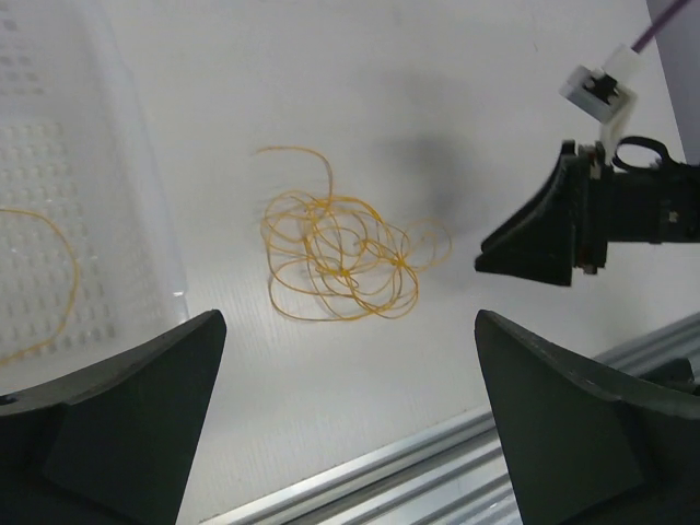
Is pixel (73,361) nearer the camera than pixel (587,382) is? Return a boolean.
False

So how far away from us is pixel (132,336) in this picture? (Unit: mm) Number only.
328

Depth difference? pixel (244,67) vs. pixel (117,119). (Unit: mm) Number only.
139

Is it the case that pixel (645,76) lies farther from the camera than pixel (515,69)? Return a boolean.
True

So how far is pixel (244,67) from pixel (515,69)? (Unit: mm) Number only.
349

